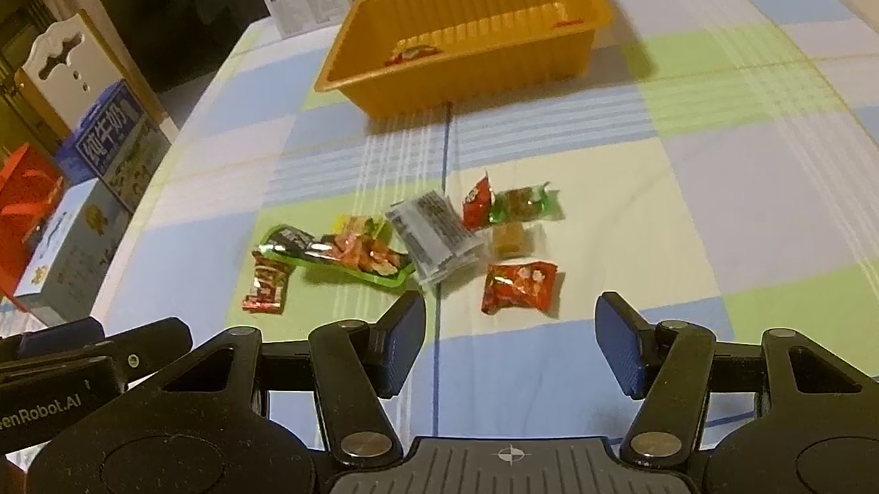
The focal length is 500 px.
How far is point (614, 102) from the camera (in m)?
0.412
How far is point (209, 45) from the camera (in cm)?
85.8
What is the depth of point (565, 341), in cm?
27.2
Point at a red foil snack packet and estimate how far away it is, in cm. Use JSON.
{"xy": [517, 285], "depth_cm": 29.1}
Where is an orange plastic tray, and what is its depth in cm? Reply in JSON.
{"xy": [509, 23], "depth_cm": 54.9}
